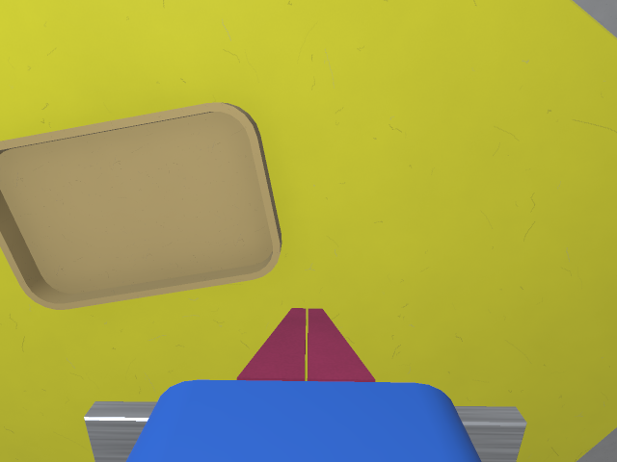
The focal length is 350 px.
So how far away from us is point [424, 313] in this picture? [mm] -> 252
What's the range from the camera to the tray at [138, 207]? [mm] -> 220
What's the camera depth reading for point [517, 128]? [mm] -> 209
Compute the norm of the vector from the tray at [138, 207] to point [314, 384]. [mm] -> 183
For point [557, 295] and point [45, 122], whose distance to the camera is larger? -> point [557, 295]
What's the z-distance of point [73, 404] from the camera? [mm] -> 276
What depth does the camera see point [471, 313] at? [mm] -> 252
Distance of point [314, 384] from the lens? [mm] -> 81
